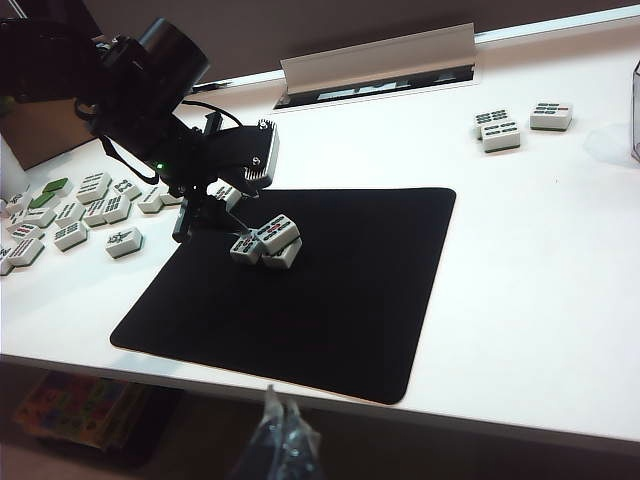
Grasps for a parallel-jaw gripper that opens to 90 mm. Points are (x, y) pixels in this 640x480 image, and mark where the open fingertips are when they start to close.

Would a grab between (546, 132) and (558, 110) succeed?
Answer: Yes

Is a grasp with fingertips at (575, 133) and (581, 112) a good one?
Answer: No

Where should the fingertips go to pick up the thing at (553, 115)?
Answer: [[527, 120], [576, 123]]

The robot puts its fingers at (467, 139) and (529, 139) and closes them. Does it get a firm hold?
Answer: Yes

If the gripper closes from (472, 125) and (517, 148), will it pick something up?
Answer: Yes

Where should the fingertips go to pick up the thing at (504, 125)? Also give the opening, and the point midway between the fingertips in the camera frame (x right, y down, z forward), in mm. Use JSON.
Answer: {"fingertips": [[470, 141], [522, 128]], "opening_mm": 66, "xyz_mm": [228, -138, 609]}

